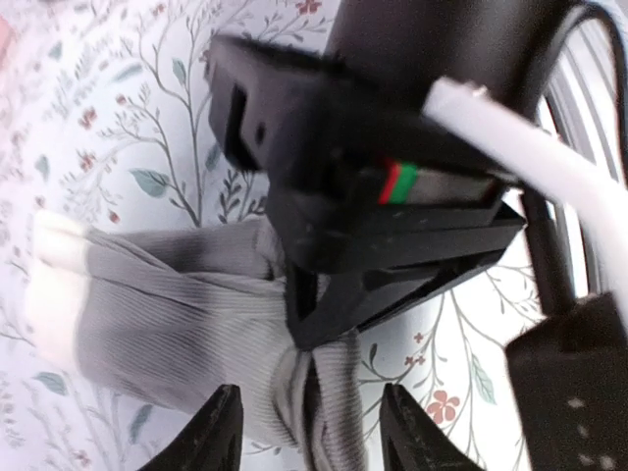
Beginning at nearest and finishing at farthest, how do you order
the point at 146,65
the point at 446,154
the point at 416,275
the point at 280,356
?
1. the point at 446,154
2. the point at 416,275
3. the point at 280,356
4. the point at 146,65

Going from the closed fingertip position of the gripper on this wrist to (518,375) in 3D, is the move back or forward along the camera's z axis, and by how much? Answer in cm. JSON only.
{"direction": "back", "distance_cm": 4.9}

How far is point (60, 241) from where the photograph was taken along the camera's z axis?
0.140 m

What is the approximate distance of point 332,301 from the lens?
0.315 feet

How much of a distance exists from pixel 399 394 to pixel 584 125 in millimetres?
195

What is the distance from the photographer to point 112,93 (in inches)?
7.44

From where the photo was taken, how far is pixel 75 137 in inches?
7.28

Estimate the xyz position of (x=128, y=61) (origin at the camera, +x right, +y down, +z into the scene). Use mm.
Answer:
(-132, -122, 195)

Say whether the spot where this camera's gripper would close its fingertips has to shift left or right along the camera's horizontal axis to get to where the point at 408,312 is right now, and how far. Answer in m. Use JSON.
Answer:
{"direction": "right", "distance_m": 0.043}

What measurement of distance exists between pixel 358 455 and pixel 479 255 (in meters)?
0.094

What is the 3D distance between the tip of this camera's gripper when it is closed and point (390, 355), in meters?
0.056

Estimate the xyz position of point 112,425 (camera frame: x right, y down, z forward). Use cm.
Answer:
(-11.0, 10.7, 14.1)

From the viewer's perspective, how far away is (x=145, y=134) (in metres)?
0.177

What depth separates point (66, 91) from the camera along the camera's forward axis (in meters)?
0.198

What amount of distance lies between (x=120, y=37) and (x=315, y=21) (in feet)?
0.510

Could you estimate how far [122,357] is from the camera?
13.0 cm

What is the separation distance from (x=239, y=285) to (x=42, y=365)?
6.04 inches

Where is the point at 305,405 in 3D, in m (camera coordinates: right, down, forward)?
(-0.002, 0.072, 0.126)

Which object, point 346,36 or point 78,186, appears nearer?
point 346,36

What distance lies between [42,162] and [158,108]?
0.342 ft

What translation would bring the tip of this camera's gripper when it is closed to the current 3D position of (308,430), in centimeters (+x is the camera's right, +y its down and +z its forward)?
(-0.1, 3.2, 3.0)

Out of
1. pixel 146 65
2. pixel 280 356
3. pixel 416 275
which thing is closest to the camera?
pixel 416 275

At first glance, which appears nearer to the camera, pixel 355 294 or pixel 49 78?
pixel 355 294

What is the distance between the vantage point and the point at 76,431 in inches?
5.55

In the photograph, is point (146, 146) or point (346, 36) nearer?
point (346, 36)

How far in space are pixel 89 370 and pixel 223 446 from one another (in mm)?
117

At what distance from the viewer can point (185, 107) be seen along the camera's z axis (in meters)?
0.178
